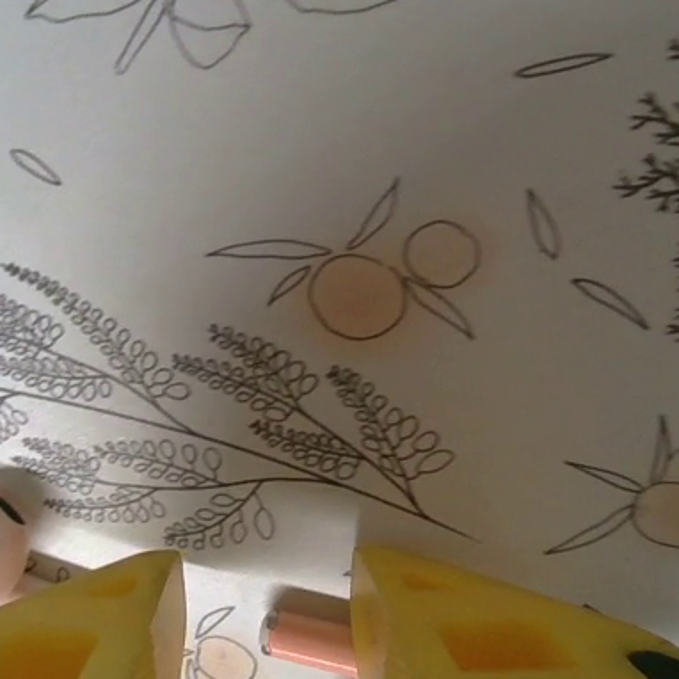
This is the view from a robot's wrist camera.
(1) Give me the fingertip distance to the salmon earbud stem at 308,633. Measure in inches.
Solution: 0.5 inches
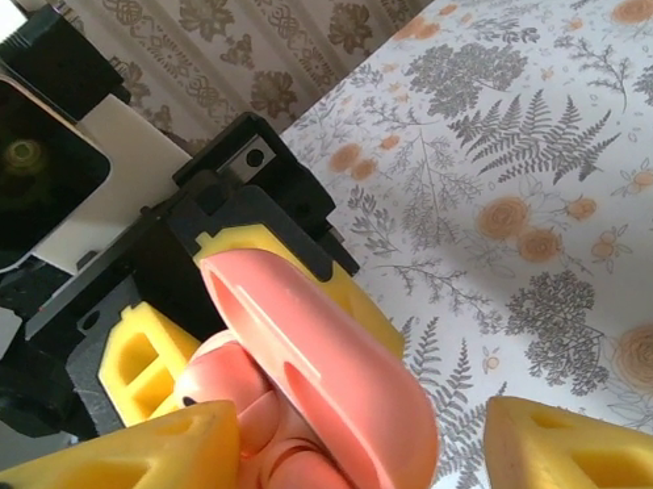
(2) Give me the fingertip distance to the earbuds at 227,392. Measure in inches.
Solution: 1.0 inches
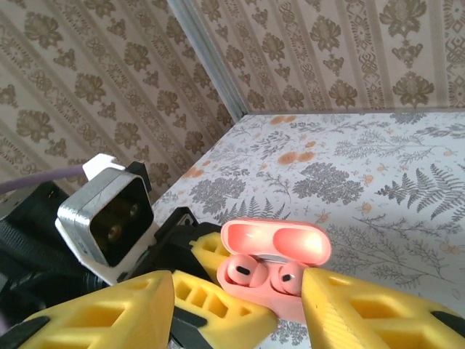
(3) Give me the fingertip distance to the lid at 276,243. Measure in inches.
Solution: 2.3 inches
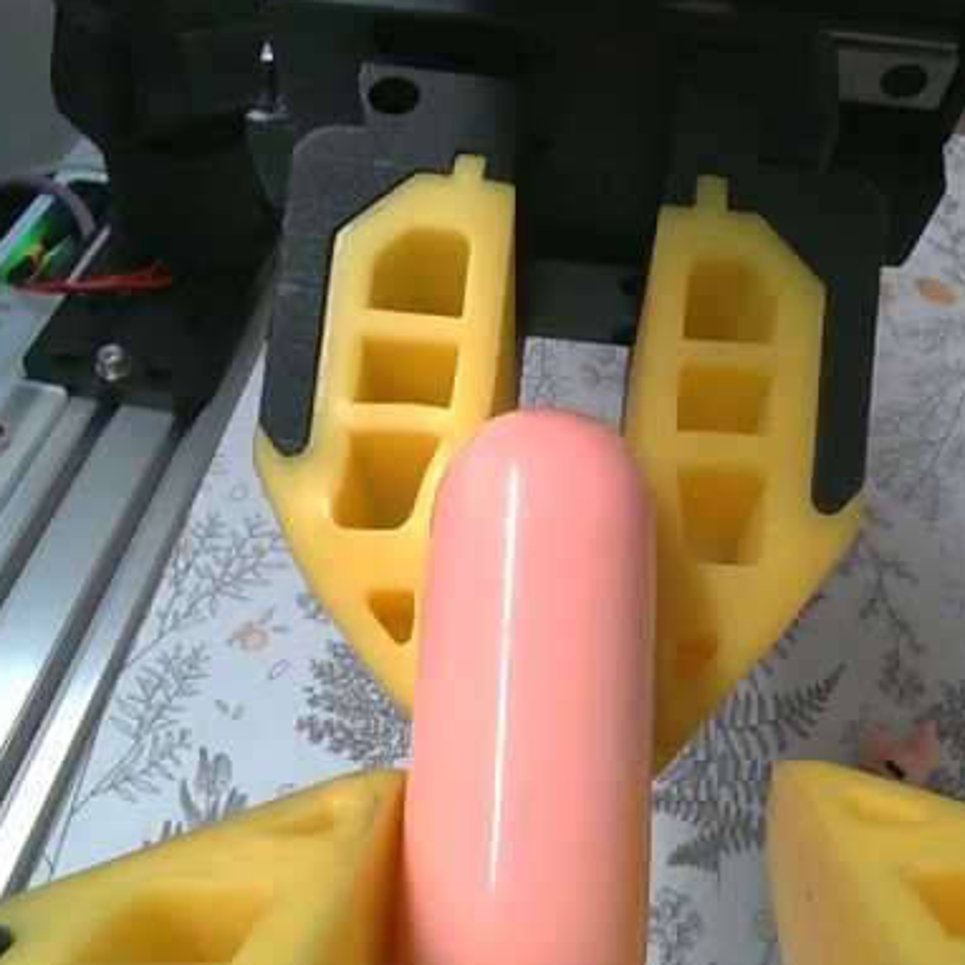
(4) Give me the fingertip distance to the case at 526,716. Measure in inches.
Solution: 0.8 inches
